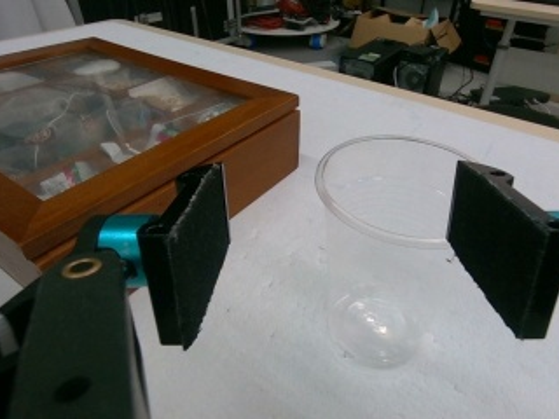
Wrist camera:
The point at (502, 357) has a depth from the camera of 18 centimeters.
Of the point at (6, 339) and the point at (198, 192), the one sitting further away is the point at (198, 192).
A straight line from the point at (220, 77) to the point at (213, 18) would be 244 centimeters long.
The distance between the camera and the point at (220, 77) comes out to 31 centimeters.
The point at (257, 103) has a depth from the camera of 27 centimeters.
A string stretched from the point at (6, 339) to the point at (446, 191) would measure 16 centimeters.
